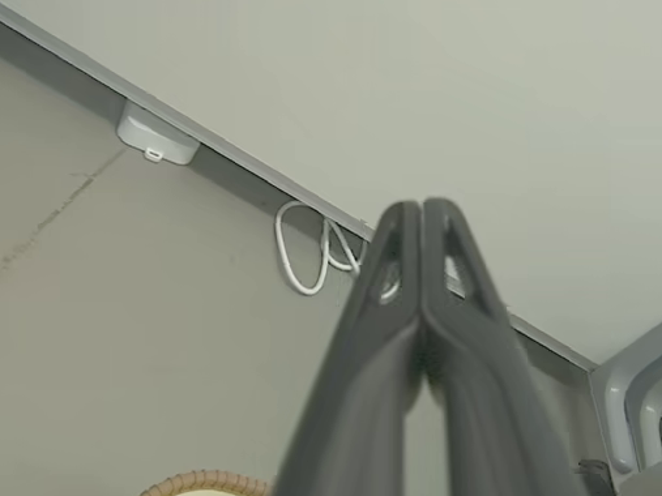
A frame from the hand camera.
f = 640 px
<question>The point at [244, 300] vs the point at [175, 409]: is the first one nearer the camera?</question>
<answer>Nope</answer>
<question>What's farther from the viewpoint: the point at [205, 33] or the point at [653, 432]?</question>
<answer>The point at [653, 432]</answer>
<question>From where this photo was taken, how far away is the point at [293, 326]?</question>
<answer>About 78.5 centimetres</answer>
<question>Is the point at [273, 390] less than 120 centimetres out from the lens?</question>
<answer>Yep</answer>
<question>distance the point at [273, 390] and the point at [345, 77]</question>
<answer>About 34.9 centimetres</answer>
